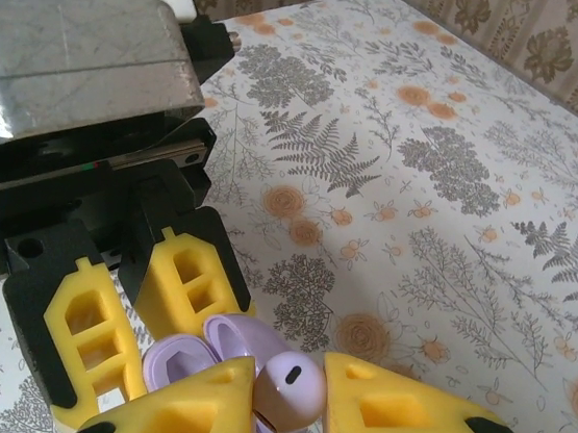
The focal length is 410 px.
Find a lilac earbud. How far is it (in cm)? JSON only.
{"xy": [291, 384], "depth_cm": 8.2}
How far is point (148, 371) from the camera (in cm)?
11.4
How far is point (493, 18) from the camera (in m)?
0.586
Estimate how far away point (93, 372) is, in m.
0.110
